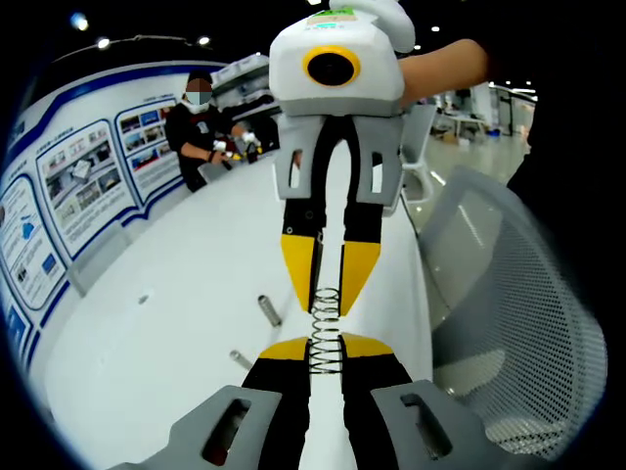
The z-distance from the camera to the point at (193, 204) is 93.8 cm.
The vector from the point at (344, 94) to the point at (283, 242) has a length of 9.3 cm.
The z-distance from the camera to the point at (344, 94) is 9.4 cm.
